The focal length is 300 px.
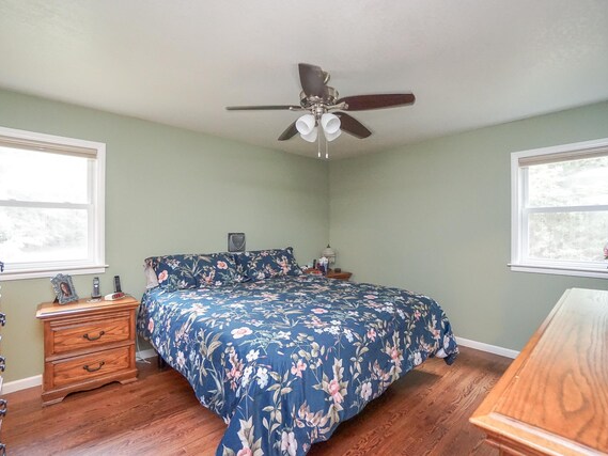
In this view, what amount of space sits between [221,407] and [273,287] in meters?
1.38

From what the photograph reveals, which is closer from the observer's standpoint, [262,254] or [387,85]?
[387,85]

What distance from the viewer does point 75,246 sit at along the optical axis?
2.82 metres

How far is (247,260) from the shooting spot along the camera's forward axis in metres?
3.52

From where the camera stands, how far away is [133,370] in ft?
8.46

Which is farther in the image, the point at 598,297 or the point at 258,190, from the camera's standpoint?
the point at 258,190

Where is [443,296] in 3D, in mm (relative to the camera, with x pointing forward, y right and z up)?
(3567, 1662, -812)

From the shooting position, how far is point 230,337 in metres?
1.69

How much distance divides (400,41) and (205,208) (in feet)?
8.56

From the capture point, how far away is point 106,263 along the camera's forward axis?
286 cm

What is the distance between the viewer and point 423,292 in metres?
3.73

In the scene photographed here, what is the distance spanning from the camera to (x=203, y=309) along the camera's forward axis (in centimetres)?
217

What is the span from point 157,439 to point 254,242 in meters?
2.38

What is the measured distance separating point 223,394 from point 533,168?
3.44m

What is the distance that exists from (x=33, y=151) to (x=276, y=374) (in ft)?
9.10

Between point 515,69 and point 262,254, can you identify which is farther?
point 262,254

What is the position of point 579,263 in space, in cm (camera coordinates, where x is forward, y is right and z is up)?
(277, 255, -33)

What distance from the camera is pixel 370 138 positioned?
364 centimetres

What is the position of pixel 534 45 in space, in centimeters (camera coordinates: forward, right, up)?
(180, 139, 110)

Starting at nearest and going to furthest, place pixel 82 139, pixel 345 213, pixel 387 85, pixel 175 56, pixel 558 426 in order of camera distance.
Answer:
1. pixel 558 426
2. pixel 175 56
3. pixel 387 85
4. pixel 82 139
5. pixel 345 213

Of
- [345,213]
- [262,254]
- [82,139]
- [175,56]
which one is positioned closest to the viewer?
[175,56]

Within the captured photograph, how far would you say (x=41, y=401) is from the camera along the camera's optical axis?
2.28m

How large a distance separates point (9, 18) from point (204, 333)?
2.01m
